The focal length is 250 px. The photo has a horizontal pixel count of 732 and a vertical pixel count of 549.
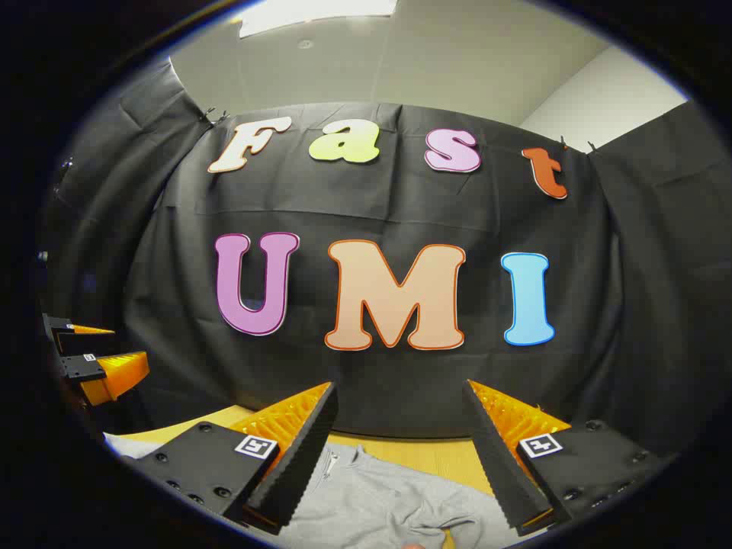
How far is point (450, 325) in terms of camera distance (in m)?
0.608

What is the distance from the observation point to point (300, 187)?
27.79 inches

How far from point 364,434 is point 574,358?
28.16 inches

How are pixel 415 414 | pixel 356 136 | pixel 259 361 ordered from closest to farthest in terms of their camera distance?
pixel 415 414 < pixel 259 361 < pixel 356 136

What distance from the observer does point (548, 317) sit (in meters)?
0.586

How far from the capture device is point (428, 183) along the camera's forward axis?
29.12 inches

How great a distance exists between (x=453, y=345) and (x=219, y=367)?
703mm

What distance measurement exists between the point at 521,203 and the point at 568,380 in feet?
2.366

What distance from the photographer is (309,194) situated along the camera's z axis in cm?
70.8

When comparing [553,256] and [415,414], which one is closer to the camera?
[415,414]

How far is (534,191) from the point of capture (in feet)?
2.379

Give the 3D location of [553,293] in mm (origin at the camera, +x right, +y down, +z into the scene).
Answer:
(588, 65, 609)

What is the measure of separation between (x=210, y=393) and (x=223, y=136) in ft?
3.282

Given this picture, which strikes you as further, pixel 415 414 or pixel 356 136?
pixel 356 136

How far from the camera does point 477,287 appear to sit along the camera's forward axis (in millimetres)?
639

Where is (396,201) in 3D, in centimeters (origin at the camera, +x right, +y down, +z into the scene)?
(9.0, -25.4, 71.8)

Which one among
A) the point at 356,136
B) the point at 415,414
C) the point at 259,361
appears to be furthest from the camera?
the point at 356,136

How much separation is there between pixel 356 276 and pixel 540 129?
8.799 feet

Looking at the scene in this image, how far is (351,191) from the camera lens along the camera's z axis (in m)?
0.721

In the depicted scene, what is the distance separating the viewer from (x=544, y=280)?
0.624 meters

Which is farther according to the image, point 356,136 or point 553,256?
point 356,136

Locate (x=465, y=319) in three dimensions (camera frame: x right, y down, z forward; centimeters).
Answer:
(26.8, 13.9, 61.6)

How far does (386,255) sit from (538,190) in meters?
0.688
